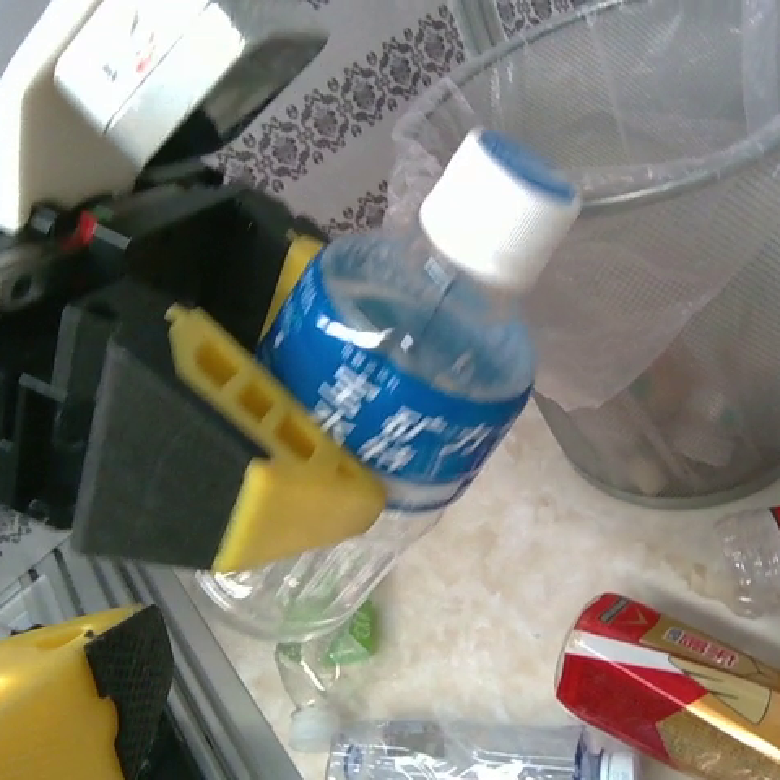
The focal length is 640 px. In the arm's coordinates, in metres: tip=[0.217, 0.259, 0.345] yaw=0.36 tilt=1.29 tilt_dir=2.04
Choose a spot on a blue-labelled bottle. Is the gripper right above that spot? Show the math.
Blue-labelled bottle: pixel (390, 398)
Spot straight below the gripper: below the image
Gap right in the image: about -0.021 m
Gap up in the image: about 0.059 m
Image right, in the arm's axes = (cos(yaw), sin(yaw)) = (cos(0.36), sin(0.36)) = (0.936, 0.352)
Image up, in the arm's axes = (-sin(yaw), cos(yaw)) = (-0.352, 0.936)
Move = gap right * image right + gap up * image up = -0.021 * (0.936, 0.352) + 0.059 * (-0.352, 0.936) = (-0.040, 0.048) m
Goal = tip + move = (0.217, 0.259) + (-0.040, 0.048) = (0.177, 0.307) m
Length of the move = sqrt((-0.040)^2 + 0.048^2) = 0.062 m
Lined up (within 0.02 m)? 0.062 >= 0.02, so no
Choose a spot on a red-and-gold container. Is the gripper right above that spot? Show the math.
Red-and-gold container: pixel (671, 683)
Spot straight below the gripper: below the image
Gap right in the image: about 0.011 m
Gap up in the image: about 0.093 m
Image right, in the arm's axes = (cos(yaw), sin(yaw)) = (cos(0.36), sin(0.36)) = (0.936, 0.352)
Image up, in the arm's axes = (-sin(yaw), cos(yaw)) = (-0.352, 0.936)
Move = gap right * image right + gap up * image up = 0.011 * (0.936, 0.352) + 0.093 * (-0.352, 0.936) = (-0.022, 0.091) m
Goal = tip + move = (0.217, 0.259) + (-0.022, 0.091) = (0.195, 0.350) m
Length of the move = sqrt((-0.022)^2 + 0.091^2) = 0.094 m
Lined up (within 0.02 m)? 0.094 >= 0.02, so no
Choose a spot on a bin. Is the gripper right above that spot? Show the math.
Bin: pixel (722, 324)
Spot straight below the gripper: below the image
Gap right in the image: about 0.082 m
Gap up in the image: about 0.223 m
Image right, in the arm's axes = (cos(yaw), sin(yaw)) = (cos(0.36), sin(0.36)) = (0.936, 0.352)
Image up, in the arm's axes = (-sin(yaw), cos(yaw)) = (-0.352, 0.936)
Move = gap right * image right + gap up * image up = 0.082 * (0.936, 0.352) + 0.223 * (-0.352, 0.936) = (-0.002, 0.238) m
Goal = tip + move = (0.217, 0.259) + (-0.002, 0.238) = (0.215, 0.497) m
Length of the move = sqrt((-0.002)^2 + 0.238^2) = 0.238 m
Lined up (within 0.02 m)? 0.238 >= 0.02, so no
